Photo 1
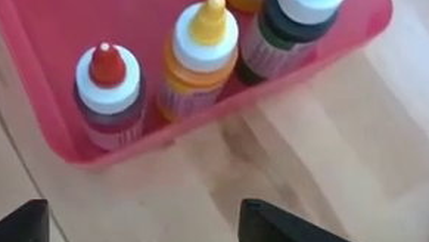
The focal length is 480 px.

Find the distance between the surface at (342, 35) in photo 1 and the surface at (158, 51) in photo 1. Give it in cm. About 11.2 cm.
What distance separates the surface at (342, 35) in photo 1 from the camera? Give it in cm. About 31.6 cm.
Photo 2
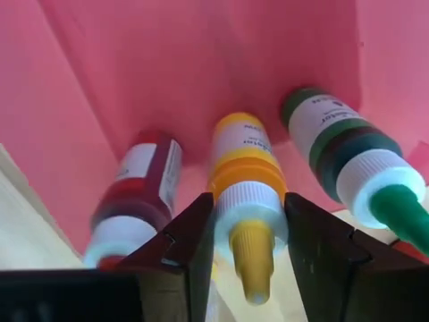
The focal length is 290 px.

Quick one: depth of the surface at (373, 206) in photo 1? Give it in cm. About 30.3 cm.
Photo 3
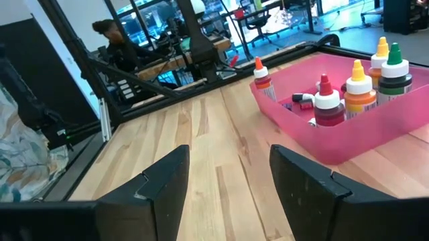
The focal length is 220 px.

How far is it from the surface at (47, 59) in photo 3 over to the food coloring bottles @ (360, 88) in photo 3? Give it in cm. About 415.2 cm.
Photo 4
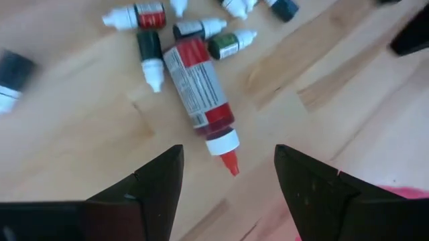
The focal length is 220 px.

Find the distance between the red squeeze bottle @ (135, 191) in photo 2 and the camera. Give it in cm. About 13.3 cm.
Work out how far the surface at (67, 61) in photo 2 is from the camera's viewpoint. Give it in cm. About 17.0 cm.
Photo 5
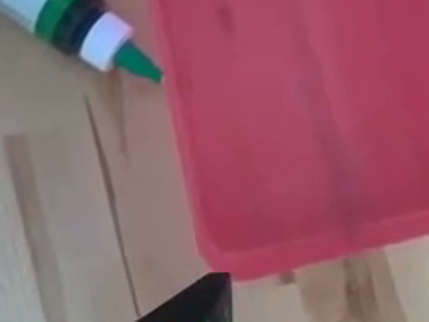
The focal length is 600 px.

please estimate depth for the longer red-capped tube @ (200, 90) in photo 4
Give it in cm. About 16.8 cm.
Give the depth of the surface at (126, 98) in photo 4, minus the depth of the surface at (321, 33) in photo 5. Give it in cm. -17.3 cm.
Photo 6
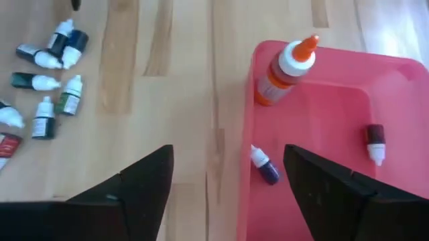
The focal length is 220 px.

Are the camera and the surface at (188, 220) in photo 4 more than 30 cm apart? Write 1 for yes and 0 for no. 0
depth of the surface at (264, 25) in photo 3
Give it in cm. About 371.8 cm.
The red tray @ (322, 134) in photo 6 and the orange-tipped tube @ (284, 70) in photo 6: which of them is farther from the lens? The red tray.
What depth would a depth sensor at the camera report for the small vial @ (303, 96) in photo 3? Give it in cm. About 42.9 cm.
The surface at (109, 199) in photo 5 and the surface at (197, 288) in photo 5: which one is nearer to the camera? The surface at (197, 288) in photo 5.
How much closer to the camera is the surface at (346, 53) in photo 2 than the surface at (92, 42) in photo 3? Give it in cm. 318.4 cm.
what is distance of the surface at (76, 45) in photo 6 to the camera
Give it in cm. About 25.7 cm.
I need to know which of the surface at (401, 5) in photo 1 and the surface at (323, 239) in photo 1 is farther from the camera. The surface at (401, 5) in photo 1.
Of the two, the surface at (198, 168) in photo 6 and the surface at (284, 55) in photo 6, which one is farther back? The surface at (198, 168) in photo 6.
